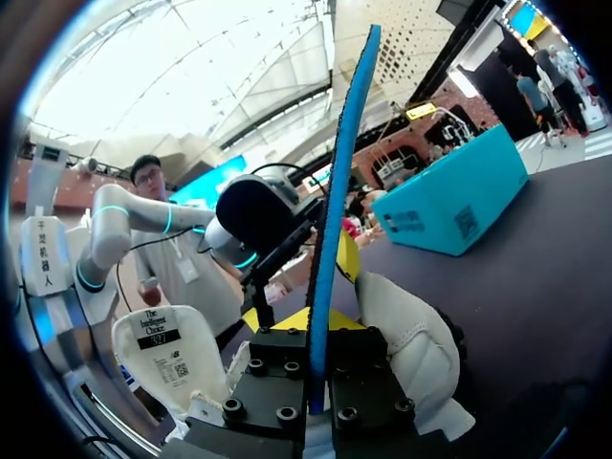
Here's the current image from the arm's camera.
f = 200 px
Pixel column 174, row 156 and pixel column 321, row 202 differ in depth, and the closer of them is pixel column 321, row 202.
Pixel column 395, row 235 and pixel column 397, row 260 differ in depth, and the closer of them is pixel column 397, row 260.
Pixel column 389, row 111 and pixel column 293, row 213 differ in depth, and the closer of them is pixel column 293, row 213.
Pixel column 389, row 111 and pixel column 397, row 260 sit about 7.15 m from each other.
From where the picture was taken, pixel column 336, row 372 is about 0.06 m away.
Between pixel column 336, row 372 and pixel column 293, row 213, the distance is 0.18 m.
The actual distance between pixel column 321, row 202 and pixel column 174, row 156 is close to 5.88 m.
